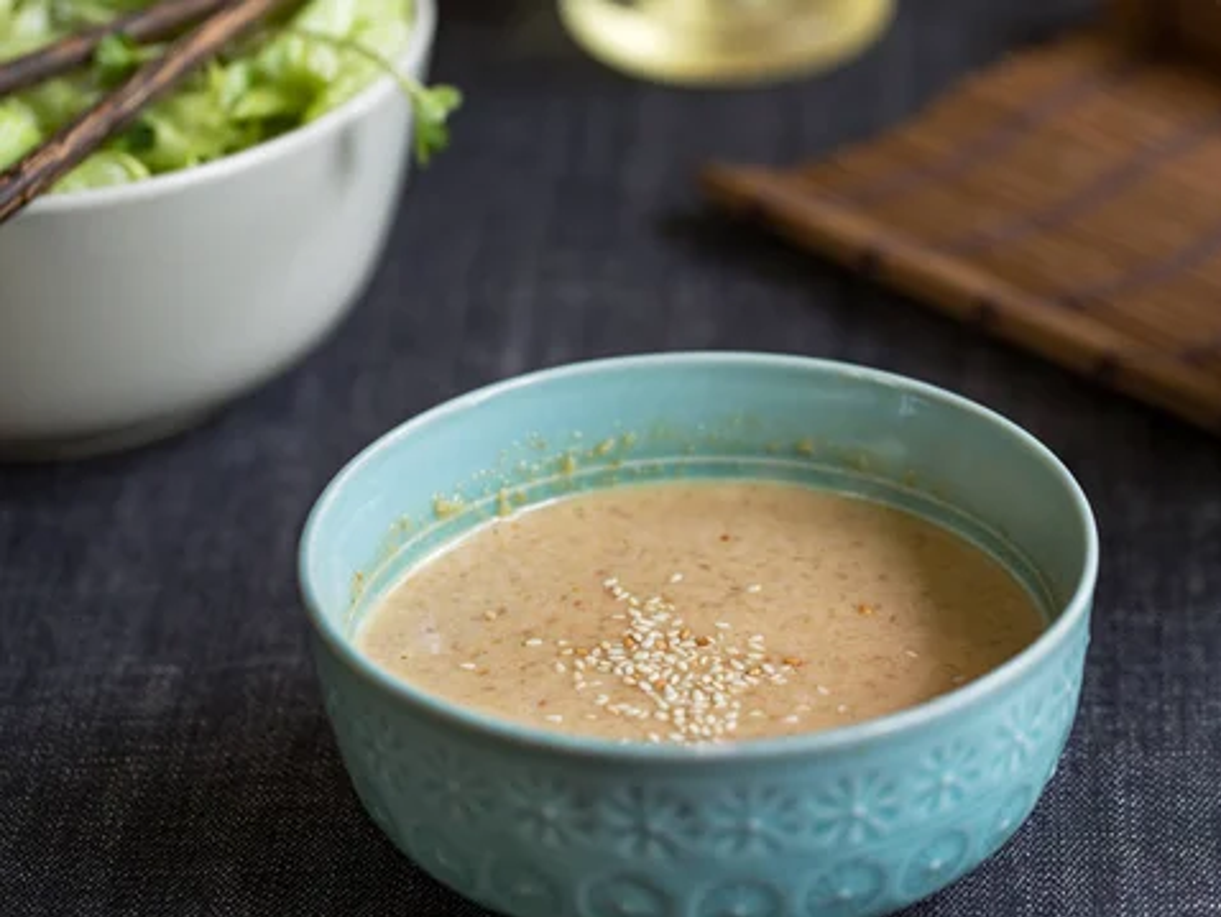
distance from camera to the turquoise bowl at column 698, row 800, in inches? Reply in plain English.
Along the camera's viewing axis, the turquoise bowl at column 698, row 800 is 18.9 inches out.
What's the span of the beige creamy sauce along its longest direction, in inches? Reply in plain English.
Taking its longest dimension, the beige creamy sauce measures about 4.3 inches.
